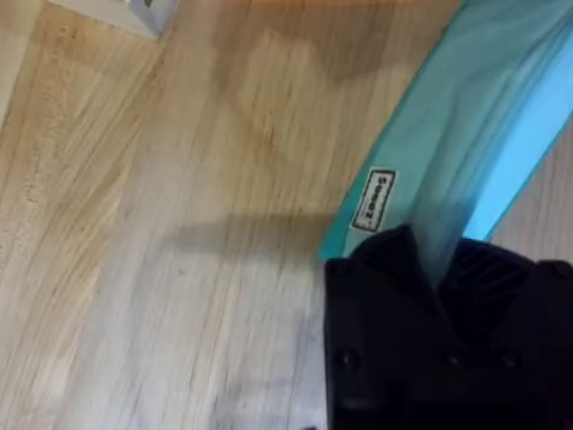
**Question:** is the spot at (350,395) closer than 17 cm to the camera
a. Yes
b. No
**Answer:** a. Yes

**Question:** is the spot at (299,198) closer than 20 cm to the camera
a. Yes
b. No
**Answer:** b. No

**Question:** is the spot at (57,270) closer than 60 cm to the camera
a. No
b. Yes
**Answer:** b. Yes

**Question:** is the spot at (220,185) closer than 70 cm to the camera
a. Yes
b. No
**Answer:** a. Yes

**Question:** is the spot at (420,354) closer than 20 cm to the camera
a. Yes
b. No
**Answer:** a. Yes

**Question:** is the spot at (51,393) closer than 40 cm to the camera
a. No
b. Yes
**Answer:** b. Yes

